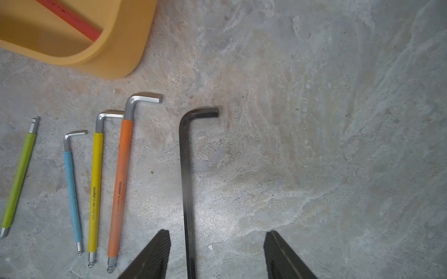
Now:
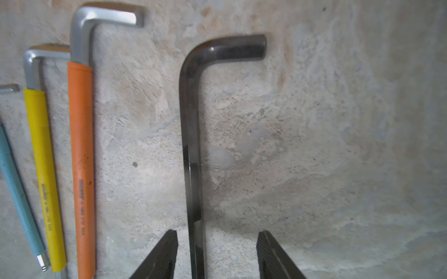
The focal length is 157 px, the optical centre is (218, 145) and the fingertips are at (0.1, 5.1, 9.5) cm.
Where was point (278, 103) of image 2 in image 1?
[228, 136]
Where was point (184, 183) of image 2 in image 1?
[181, 182]
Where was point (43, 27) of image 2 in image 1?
[108, 102]
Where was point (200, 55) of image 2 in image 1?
[189, 116]
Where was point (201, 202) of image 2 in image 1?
[191, 192]
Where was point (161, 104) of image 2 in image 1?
[169, 138]
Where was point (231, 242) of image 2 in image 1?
[209, 217]
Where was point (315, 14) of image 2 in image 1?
[239, 98]
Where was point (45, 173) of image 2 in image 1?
[97, 180]
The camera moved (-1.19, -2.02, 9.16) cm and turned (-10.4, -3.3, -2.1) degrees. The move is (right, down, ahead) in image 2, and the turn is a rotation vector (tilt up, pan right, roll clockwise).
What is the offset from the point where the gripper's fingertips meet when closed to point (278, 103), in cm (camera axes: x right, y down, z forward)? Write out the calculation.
In image 1: (228, 136)
Lens distortion: small
With the camera's turn undone = (228, 136) rotated by (10.4, 3.3, 2.1) degrees = (238, 107)
Shift in x = 238 - 278 = -40 px
Pixels from centre = 238 - 218 = 20 px
Depth = (focal length · move right - pixels from centre · move ahead) / shift = (157 · (-1.19) - 20 · 9.16) / (-40) = (-186.83 - 183.2) / (-40) = -370.03 / (-40) = 9.3 cm
Right of the camera ≈ 3.6 cm
Down from the camera ≈ -2.3 cm
Offset = (right, down, depth) - fingertips = (3.6, -2.3, 9.3) - (0.1, 5.1, 9.5) = (3.5, -7.4, -0.2) cm
Would the fingertips close on that exact spot? no
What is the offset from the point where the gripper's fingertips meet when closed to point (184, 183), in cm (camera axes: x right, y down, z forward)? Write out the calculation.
In image 1: (181, 182)
Lens distortion: small
With the camera's turn undone = (181, 182) rotated by (10.4, 3.3, 2.1) degrees = (190, 151)
Shift in y = 151 - 183 = -32 px
Pixels from centre = 151 - 145 = 6 px
Depth = (focal length · move down - pixels from centre · move ahead) / shift = (157 · (-2.02) - 6 · 9.16) / (-32) = (-317.14 - 54.96) / (-32) = -372.1 / (-32) = 11.6 cm
Right of the camera ≈ -2.5 cm
Down from the camera ≈ 2.6 cm
Offset = (right, down, depth) - fingertips = (-2.5, 2.6, 11.6) - (0.1, 5.1, 9.5) = (-2.6, -2.5, 2.1) cm
Would the fingertips close on that exact spot? no
